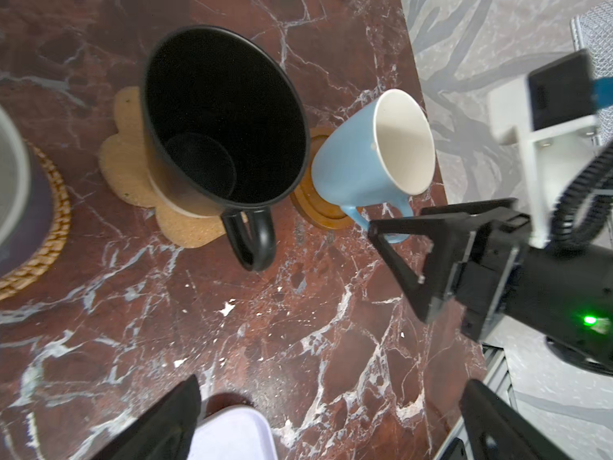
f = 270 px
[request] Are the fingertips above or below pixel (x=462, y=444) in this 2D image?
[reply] Above
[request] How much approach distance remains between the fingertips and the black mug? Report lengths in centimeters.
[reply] ~16.2 cm
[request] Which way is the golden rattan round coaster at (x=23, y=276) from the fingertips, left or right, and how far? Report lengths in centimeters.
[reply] Left 18.0 cm
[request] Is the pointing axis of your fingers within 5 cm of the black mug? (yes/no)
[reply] No
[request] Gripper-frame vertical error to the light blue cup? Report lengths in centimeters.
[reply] Up 4.6 cm
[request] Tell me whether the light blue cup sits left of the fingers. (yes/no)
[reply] No
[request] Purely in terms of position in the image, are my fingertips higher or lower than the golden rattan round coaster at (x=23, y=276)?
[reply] Lower
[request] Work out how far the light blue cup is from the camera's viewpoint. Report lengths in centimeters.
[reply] ~20.7 cm
